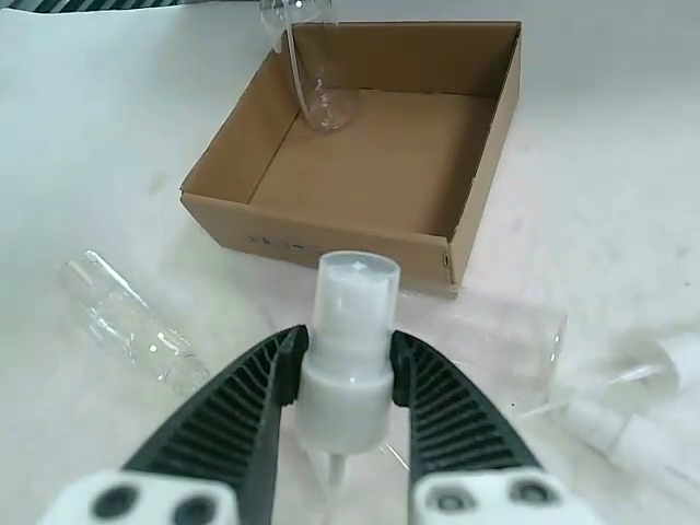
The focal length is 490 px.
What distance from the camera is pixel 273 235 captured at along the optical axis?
0.865 feet

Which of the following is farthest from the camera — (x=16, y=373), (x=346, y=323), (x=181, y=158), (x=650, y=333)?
(x=181, y=158)

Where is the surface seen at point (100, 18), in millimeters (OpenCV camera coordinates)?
(-277, -260, 523)

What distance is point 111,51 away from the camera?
1.575 feet

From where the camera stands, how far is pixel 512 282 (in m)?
0.258

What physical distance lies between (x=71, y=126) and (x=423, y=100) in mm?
308

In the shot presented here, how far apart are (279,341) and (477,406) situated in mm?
53

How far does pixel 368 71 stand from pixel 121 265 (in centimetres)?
21.4

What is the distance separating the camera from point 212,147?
281mm

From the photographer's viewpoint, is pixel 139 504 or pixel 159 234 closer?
pixel 139 504

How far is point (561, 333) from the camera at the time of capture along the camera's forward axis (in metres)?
0.239

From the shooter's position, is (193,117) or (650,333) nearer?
(650,333)

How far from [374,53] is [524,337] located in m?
0.205

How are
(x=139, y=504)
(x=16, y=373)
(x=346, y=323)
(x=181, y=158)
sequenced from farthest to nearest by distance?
(x=181, y=158)
(x=16, y=373)
(x=346, y=323)
(x=139, y=504)

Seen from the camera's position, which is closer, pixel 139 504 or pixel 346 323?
pixel 139 504

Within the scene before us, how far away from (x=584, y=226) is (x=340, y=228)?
133 mm

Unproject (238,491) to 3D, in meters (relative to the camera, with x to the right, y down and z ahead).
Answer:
(-0.019, 0.036, 0.077)

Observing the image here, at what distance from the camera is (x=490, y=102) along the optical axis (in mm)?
321

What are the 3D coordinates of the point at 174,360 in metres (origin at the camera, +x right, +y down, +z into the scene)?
(-0.108, 0.056, 0.287)

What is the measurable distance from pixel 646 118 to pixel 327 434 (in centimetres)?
27.5

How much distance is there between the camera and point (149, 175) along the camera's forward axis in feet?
1.223

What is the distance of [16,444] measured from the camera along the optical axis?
285 mm

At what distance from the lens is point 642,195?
266mm
